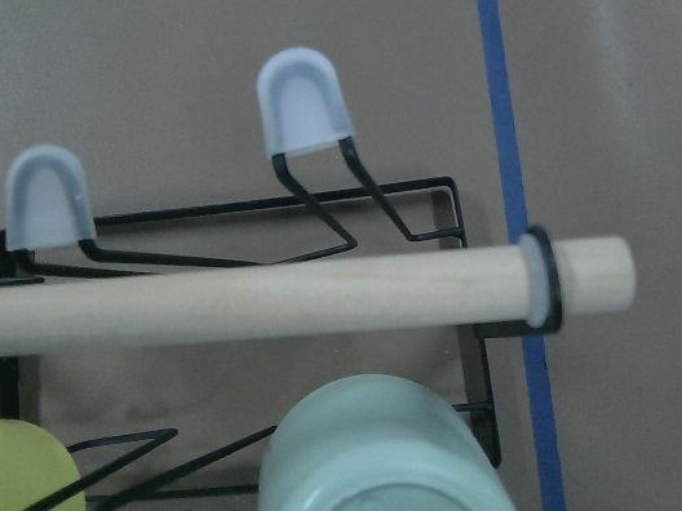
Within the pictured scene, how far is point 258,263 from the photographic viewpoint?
29.9 centimetres

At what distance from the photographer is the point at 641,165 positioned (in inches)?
11.15

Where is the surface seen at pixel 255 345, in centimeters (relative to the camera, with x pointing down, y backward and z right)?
(4.3, -29.1, -4.1)

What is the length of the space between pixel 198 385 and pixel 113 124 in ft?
0.479

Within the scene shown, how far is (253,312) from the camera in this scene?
11.0cm

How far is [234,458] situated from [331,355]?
6.5 cm

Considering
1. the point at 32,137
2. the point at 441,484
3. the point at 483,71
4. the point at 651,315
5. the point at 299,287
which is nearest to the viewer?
the point at 299,287

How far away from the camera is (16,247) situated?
0.462 ft

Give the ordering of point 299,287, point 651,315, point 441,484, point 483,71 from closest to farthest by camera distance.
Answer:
point 299,287, point 441,484, point 651,315, point 483,71

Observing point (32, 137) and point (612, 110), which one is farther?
point (32, 137)

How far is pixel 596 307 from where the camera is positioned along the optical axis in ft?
0.343

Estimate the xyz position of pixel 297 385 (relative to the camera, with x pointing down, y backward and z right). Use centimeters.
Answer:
(6.1, -28.6, -2.0)

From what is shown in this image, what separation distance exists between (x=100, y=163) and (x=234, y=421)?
0.152 metres

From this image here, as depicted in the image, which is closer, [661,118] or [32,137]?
[661,118]

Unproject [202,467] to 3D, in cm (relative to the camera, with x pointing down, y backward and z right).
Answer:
(9.9, -28.5, -6.5)

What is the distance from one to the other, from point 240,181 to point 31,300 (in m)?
0.197

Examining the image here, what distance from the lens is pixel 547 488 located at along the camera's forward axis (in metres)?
0.266

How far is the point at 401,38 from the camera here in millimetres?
309

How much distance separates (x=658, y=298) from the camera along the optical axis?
10.75 inches

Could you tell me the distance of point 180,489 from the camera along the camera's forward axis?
28.4 centimetres

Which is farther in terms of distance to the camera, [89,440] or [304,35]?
[304,35]

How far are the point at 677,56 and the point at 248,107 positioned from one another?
0.217 m

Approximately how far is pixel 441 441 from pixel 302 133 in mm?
79
